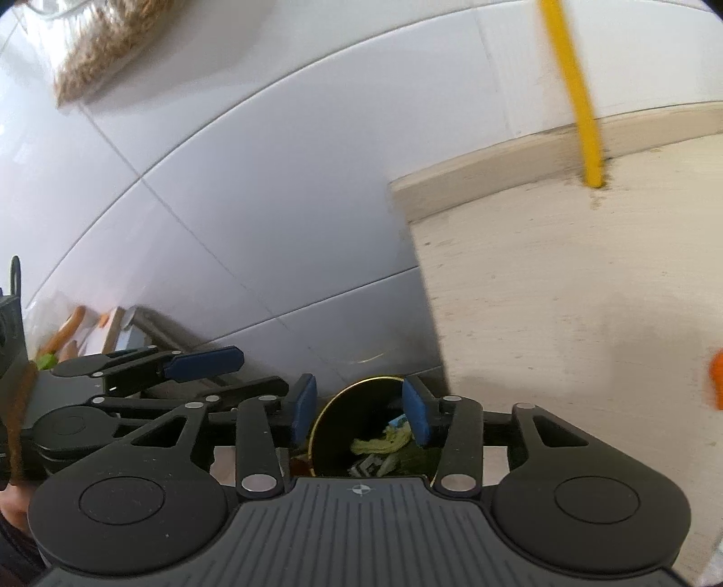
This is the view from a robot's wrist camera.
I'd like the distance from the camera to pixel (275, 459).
64mm
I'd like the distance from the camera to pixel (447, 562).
38mm
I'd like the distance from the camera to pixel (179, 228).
313mm
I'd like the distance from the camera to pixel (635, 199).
214mm
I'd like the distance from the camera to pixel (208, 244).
335mm
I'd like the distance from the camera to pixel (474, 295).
230mm
